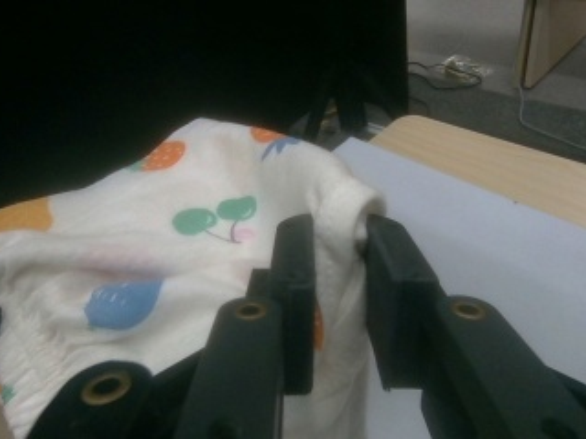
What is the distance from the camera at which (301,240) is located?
0.282 feet

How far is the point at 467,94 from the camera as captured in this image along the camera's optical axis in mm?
1626

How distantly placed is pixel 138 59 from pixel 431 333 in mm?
935

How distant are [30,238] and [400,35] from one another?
51.49 inches

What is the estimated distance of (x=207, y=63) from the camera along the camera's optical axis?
3.275ft

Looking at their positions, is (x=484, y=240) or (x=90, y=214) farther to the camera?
(x=484, y=240)

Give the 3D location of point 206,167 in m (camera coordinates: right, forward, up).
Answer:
(-0.035, 0.164, 0.021)

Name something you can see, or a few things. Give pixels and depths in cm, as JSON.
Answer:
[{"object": "cloth", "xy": [336, 247], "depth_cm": 9.1}]

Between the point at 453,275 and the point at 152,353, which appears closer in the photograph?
the point at 152,353

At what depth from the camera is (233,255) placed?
114mm

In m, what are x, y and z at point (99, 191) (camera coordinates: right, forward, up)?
(-0.076, 0.158, 0.011)

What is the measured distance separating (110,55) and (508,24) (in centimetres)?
194.2

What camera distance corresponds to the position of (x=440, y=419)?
65 mm

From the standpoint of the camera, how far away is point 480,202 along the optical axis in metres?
0.356

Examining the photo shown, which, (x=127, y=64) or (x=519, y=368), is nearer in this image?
(x=519, y=368)

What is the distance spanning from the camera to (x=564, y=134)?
1.332 m

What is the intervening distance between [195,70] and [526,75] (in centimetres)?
127.2

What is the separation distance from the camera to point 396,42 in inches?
48.79
